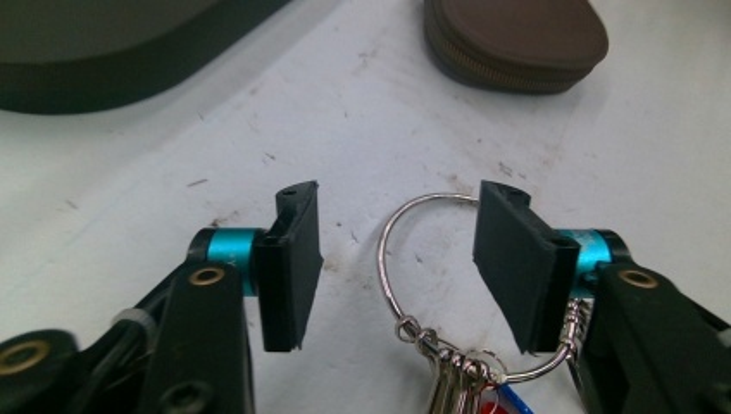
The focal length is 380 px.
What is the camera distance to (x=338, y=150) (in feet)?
0.611

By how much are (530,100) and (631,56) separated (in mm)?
109

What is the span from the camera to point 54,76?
15.1 cm

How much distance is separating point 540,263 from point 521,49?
0.164 m

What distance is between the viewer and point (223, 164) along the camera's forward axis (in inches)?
6.76

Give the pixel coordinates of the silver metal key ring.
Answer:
(431, 285)

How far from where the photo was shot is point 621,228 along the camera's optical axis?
196mm

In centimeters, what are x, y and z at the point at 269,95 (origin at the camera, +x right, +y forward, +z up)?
(-5.0, 19.4, 5.8)

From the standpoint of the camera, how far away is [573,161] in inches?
8.30

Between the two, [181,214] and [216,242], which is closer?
[216,242]

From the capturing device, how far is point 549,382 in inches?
6.05

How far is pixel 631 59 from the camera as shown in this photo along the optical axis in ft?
0.872

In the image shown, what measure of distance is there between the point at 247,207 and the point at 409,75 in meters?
0.122

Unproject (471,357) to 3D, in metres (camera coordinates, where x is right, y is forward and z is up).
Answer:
(0.043, 0.152, -0.062)

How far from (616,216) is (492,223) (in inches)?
5.48

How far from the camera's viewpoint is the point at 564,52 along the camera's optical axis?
0.207 m

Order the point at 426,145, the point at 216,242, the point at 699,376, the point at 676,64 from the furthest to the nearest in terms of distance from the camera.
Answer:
1. the point at 676,64
2. the point at 426,145
3. the point at 216,242
4. the point at 699,376

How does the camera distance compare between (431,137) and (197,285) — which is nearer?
(197,285)
